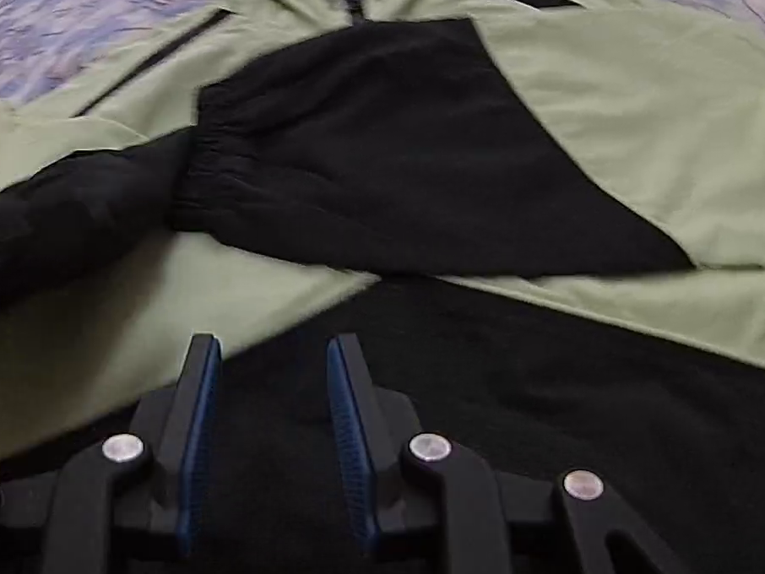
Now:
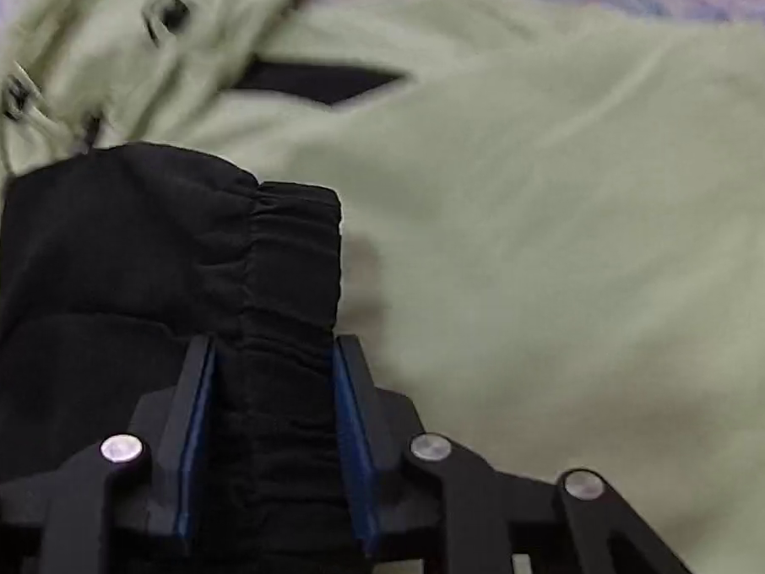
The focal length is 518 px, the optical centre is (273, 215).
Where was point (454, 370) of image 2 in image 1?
[641, 111]
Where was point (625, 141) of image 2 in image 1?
[693, 52]
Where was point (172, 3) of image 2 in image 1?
out of view
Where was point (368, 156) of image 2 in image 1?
[574, 32]
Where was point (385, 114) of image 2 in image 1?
[578, 18]
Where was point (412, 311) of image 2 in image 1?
[614, 89]
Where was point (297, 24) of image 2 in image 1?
out of view
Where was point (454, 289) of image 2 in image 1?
[631, 85]
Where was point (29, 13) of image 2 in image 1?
out of view
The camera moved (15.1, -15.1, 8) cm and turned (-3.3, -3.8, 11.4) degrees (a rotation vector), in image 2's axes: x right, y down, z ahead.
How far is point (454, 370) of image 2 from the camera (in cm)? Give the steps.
Match in image 1: (641, 111)
Lens distortion: too large to triangulate
Depth by eye ≈ 12.9 cm
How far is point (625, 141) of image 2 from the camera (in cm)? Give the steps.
Match in image 1: (693, 52)
Lens distortion: too large to triangulate
Depth by eye ≈ 13.8 cm
